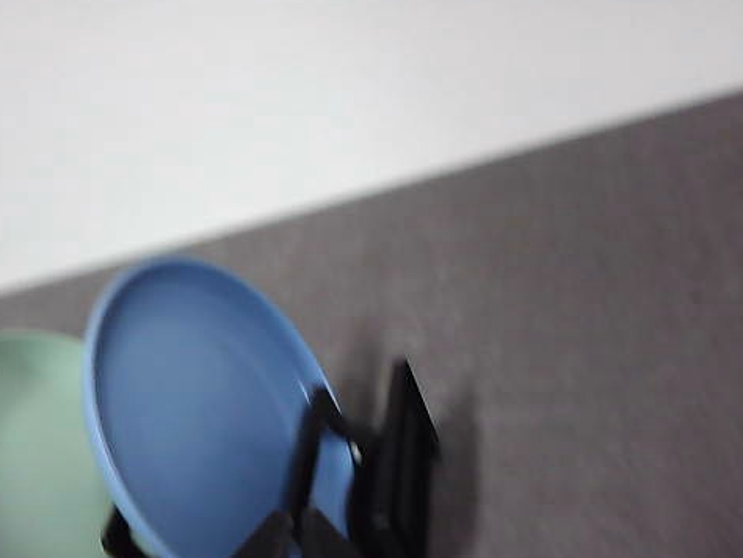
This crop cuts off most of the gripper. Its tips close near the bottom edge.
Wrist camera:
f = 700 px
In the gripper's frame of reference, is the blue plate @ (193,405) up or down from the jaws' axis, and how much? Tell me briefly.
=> Shift 9.1 centimeters down.
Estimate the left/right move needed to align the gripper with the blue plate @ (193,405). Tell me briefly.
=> Looks like 5.5 centimeters left.
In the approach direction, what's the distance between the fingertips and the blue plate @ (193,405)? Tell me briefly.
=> Roughly 25.3 centimeters.
